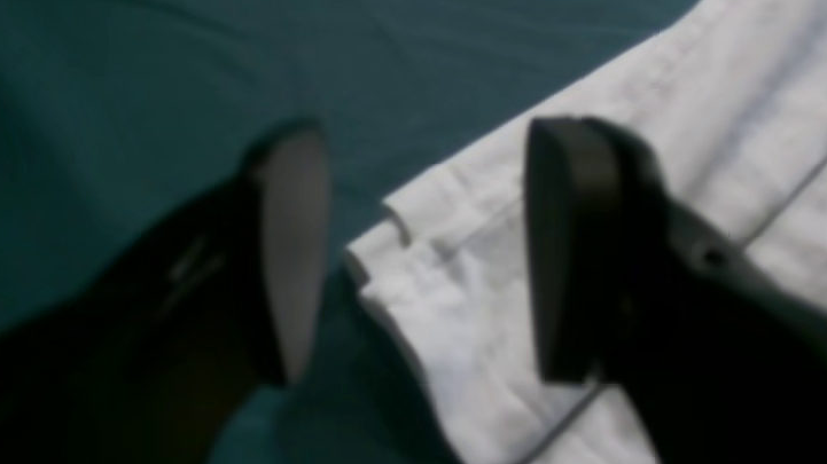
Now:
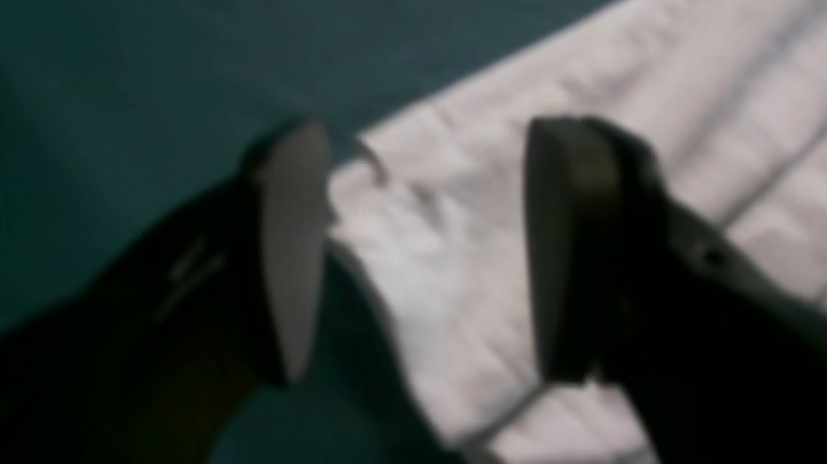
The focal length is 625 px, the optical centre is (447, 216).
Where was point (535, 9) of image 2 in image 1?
[539, 71]
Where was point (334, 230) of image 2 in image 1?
[365, 289]
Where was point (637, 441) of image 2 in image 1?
out of view
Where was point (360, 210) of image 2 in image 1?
[388, 268]
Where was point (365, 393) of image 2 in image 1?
[400, 436]
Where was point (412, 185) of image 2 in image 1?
[434, 243]
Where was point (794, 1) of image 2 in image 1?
[781, 49]
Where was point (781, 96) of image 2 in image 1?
[774, 139]
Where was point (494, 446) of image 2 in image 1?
out of view
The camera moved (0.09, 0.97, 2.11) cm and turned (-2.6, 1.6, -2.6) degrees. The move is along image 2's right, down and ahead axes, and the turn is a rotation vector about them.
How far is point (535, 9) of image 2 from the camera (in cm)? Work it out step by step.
In image 1: (539, 71)
Lens distortion: small
With the camera's turn undone = (539, 71) rotated by (2.6, -1.6, 2.6) degrees = (529, 45)
Disparity in y = 45 - 9 = 36 px
Pixels from centre = 45 - 216 = -171 px
Depth = (focal length * move down - pixels from centre * move ahead) / disparity = (625 * 0.97 - (-171) * 2.11) / 36 = (606.25 - (-360.81)) / 36 = 967.06 / 36 = 26.9 cm
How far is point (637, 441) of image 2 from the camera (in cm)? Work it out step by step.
In image 1: out of view, so can't triangulate
Estimated depth ~ 21.1 cm
